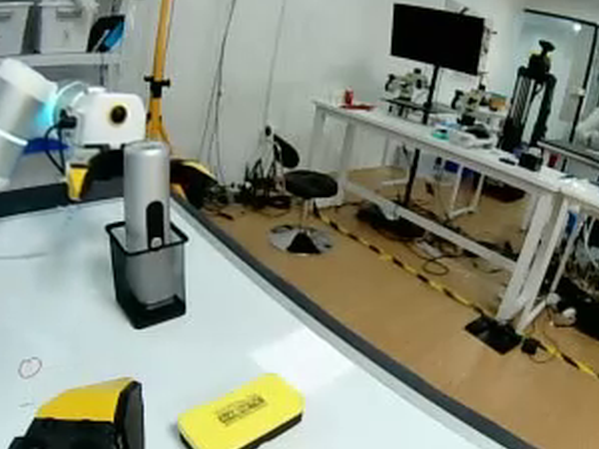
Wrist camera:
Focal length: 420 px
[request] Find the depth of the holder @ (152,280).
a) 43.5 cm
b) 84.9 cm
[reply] a) 43.5 cm
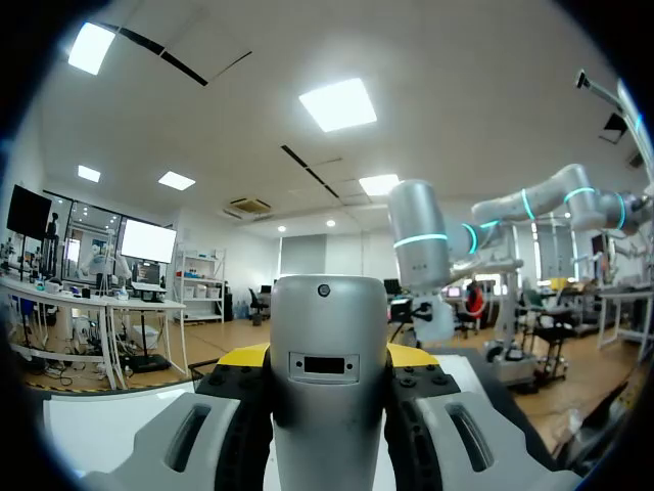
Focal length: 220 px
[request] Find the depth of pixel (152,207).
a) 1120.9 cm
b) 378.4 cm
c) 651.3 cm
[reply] b) 378.4 cm
